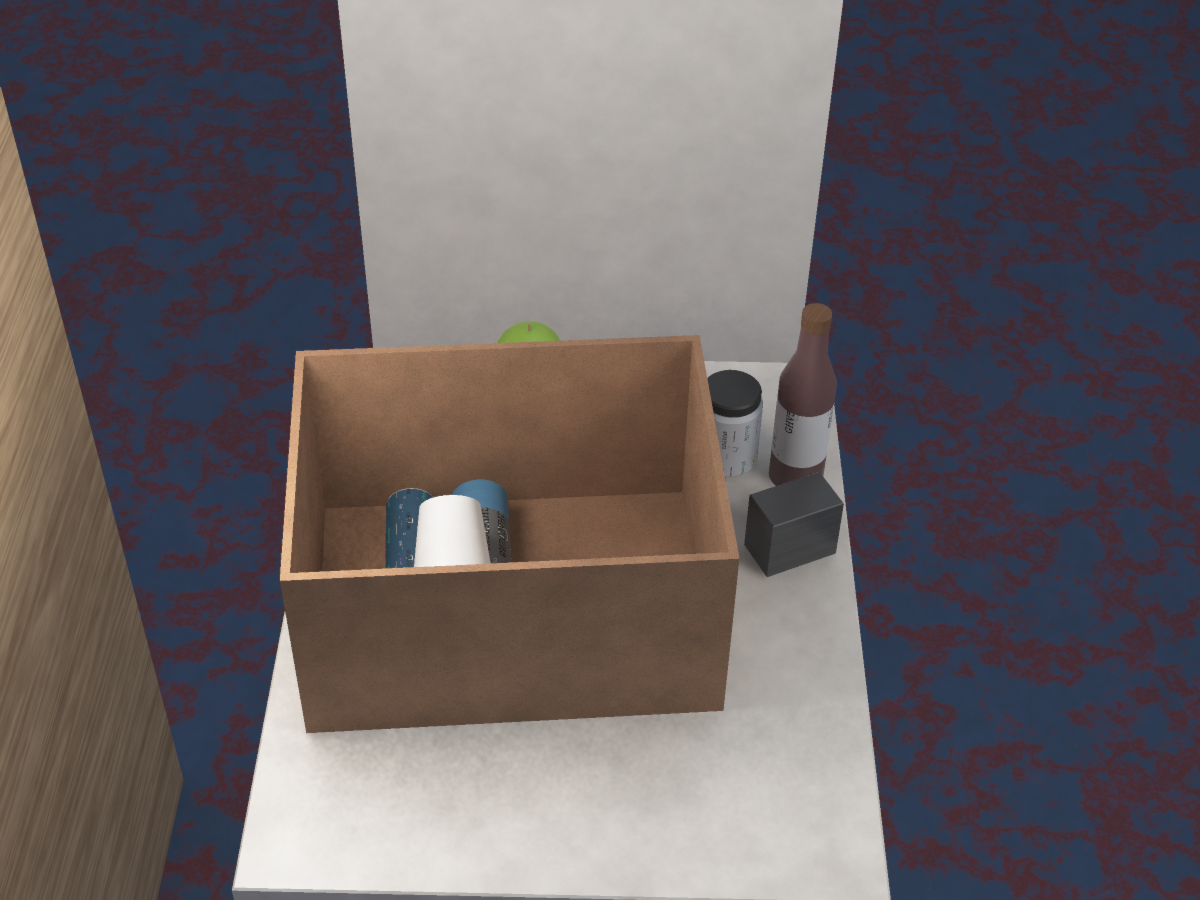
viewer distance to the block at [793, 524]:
1.77 metres
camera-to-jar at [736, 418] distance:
1.85 metres
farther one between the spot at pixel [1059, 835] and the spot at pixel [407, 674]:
The spot at pixel [1059, 835]
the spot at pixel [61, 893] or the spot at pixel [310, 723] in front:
The spot at pixel [310, 723]
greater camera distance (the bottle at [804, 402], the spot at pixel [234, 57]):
The spot at pixel [234, 57]
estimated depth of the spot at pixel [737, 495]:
1.90 metres
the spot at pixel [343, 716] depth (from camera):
1.65 metres
